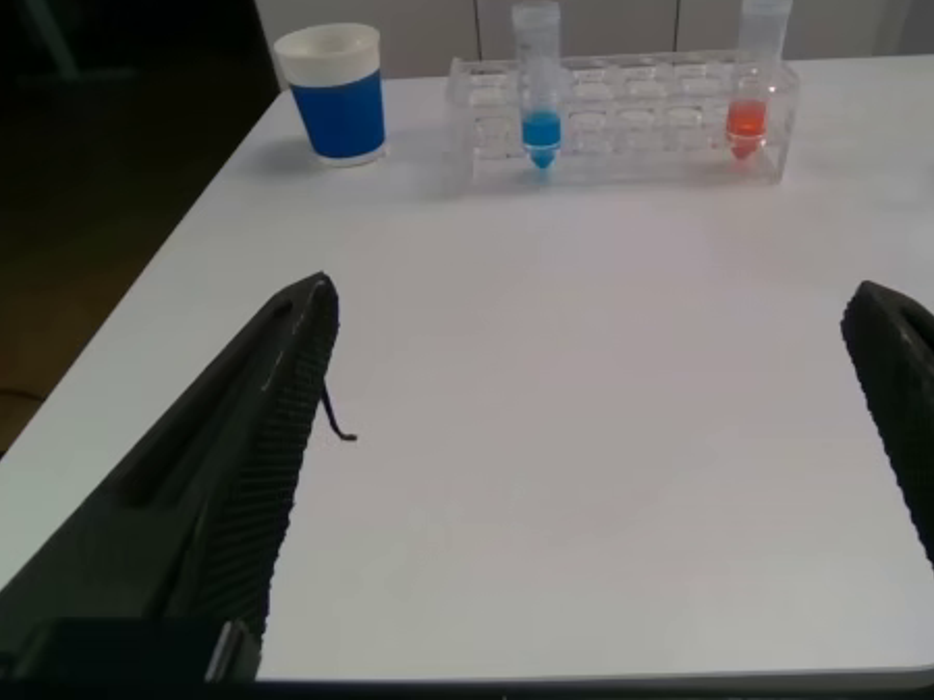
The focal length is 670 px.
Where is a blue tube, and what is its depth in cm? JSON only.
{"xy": [540, 94], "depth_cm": 46.8}
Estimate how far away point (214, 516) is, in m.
0.07
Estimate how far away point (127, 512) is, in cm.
7.0
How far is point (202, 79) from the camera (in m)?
2.91
